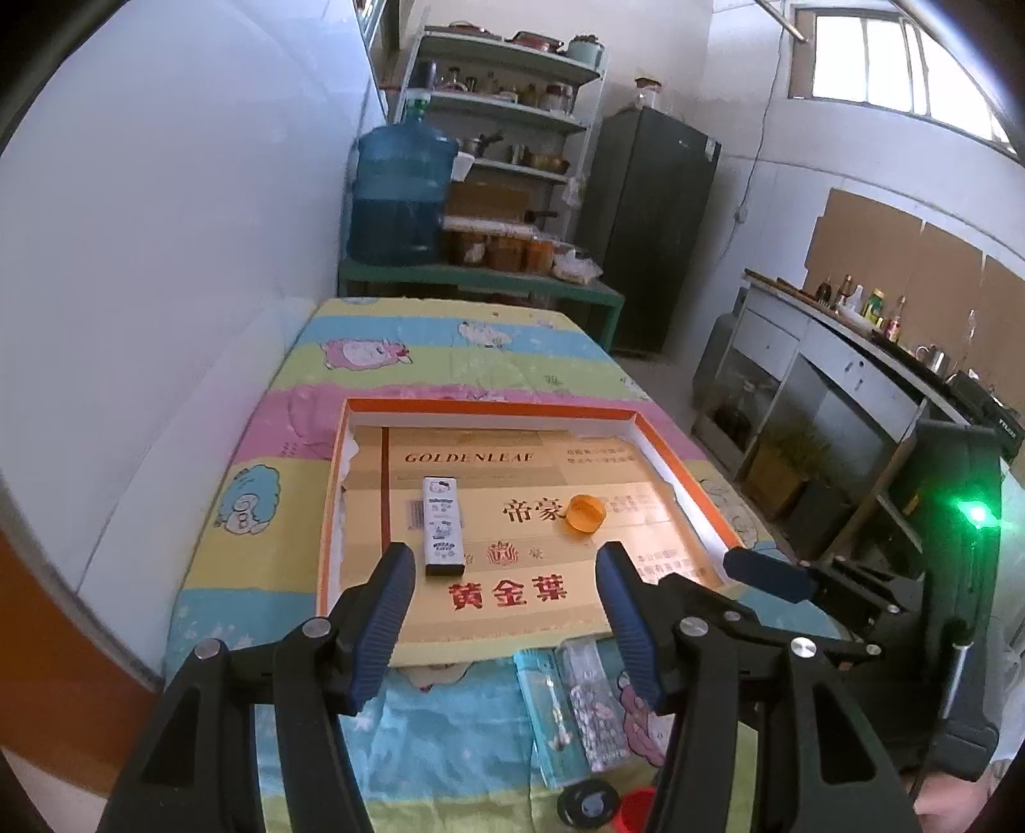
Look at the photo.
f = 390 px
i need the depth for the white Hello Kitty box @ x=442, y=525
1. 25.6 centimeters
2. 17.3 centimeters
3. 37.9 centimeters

1. 25.6 centimeters

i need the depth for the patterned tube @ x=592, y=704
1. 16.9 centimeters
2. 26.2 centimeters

1. 16.9 centimeters

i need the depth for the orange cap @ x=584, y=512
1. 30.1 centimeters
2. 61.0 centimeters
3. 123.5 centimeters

1. 30.1 centimeters

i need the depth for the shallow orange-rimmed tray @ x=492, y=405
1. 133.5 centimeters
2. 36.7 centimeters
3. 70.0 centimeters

2. 36.7 centimeters

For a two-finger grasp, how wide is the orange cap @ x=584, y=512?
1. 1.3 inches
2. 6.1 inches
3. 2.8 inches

1. 1.3 inches

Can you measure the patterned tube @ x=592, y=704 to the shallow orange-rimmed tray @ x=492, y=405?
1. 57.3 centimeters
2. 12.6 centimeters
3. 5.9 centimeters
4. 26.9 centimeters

4. 26.9 centimeters

